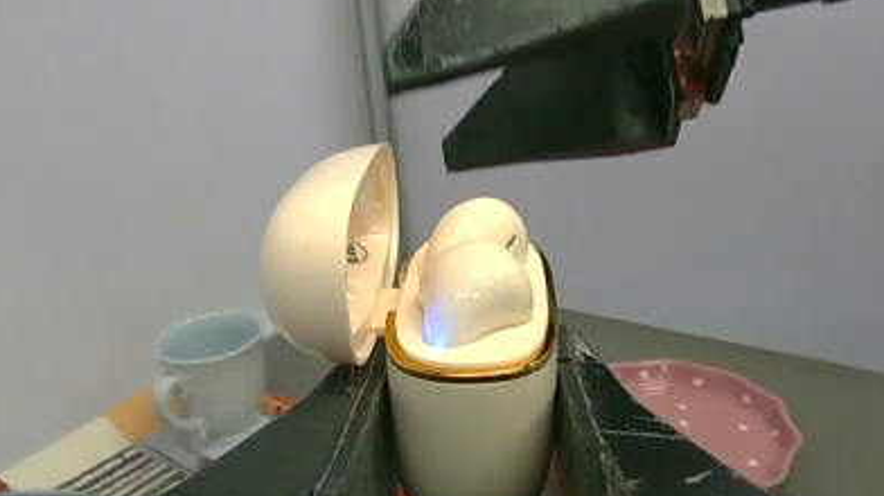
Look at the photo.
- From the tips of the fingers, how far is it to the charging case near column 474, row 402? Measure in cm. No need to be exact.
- Estimated at 4 cm.
